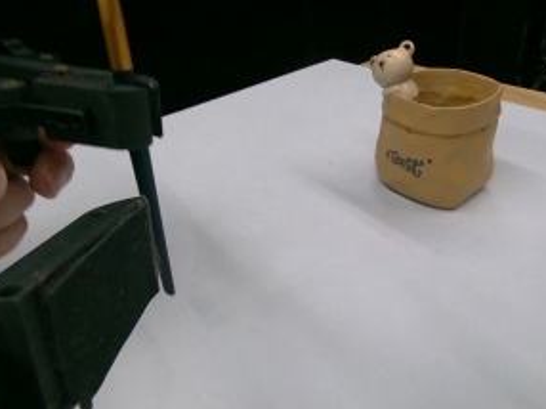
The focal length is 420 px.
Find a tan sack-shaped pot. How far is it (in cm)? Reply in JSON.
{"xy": [434, 161], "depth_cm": 27.3}
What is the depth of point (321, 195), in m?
0.322
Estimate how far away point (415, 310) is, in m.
0.221
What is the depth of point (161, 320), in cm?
23.2
